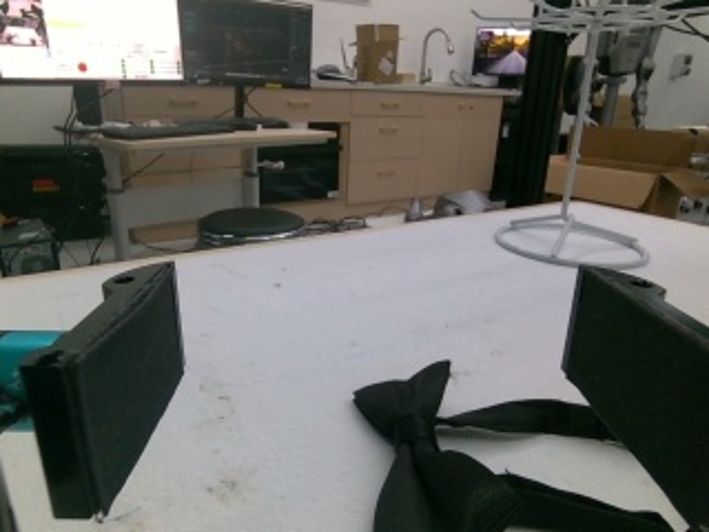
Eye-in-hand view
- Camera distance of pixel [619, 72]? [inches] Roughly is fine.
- It's roughly 111in from the lens.
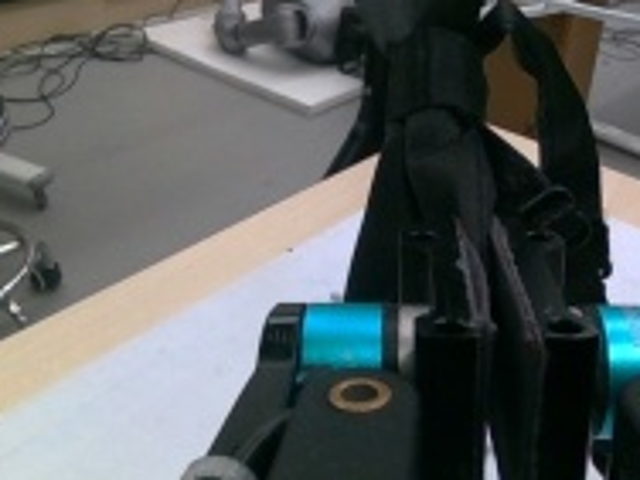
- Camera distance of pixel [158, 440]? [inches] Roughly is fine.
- It's roughly 14in from the lens.
